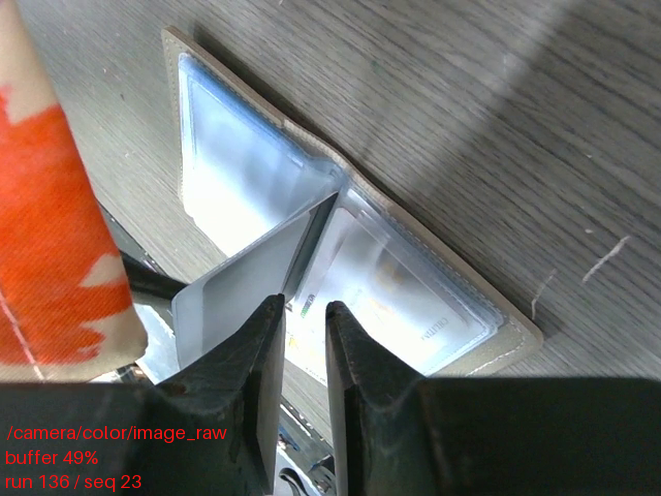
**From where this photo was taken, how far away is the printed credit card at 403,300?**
6.2 inches

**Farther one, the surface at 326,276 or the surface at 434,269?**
the surface at 326,276

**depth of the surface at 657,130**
3.2 inches

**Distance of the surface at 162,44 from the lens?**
6.8 inches

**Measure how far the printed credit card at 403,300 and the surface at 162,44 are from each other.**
5.3 inches

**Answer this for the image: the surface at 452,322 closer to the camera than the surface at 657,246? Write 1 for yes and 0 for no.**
0

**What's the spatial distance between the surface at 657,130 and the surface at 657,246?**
1.0 inches

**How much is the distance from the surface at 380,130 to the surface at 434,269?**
1.8 inches

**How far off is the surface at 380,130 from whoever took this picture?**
4.9 inches

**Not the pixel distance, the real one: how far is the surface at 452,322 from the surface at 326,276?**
2.3 inches

